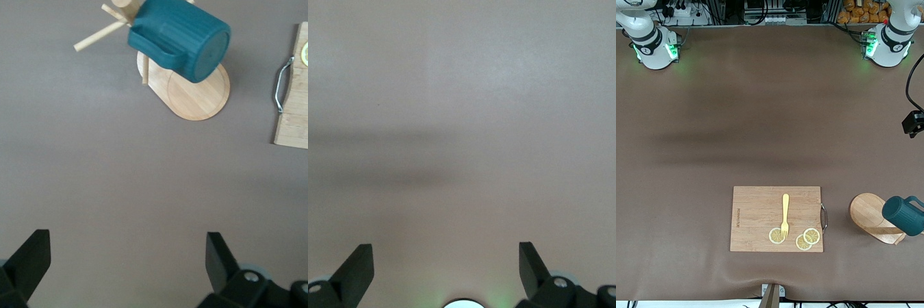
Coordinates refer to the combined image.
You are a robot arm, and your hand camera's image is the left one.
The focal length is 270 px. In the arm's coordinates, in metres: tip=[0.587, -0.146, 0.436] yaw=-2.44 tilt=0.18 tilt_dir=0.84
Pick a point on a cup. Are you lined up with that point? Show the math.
Cup: at (180, 36)
Going straight down, the gripper lands at: (175, 152)
Offset right in the image ≈ 0.026 m
Offset up in the image ≈ 0.167 m
Image right, in the arm's axes = (cos(yaw), sin(yaw)) = (cos(-2.44), sin(-2.44)) = (-0.764, -0.645)
Image up, in the arm's axes = (-sin(yaw), cos(yaw)) = (0.645, -0.764)
Move = offset right · image right + offset up · image up = 0.026 · (-0.764, -0.645) + 0.167 · (0.645, -0.764) = (0.088, -0.144) m
Goal = tip + move = (0.587, -0.146) + (0.088, -0.144) = (0.675, -0.290) m
Distance to move = √(0.088² + (-0.144)²) = 0.169 m
Lined up (within 0.02 m)? 0.169 ≥ 0.02, so no
